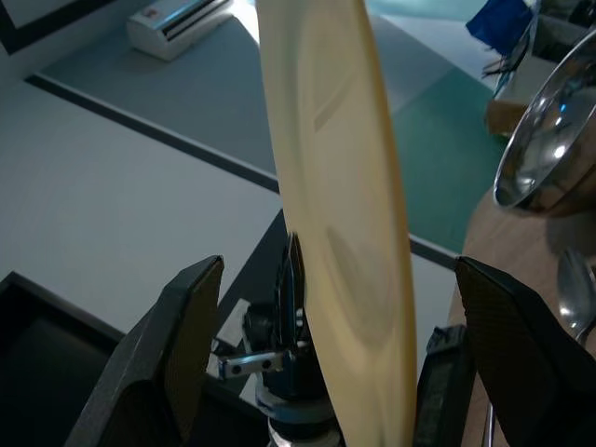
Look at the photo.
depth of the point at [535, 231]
about 45.6 cm
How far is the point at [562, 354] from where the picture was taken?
about 6.7 cm
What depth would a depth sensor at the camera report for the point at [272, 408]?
about 26.4 cm
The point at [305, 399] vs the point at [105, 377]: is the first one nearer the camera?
no
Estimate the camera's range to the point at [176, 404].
about 7.2 cm
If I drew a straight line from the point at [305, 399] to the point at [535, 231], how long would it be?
about 36.1 cm
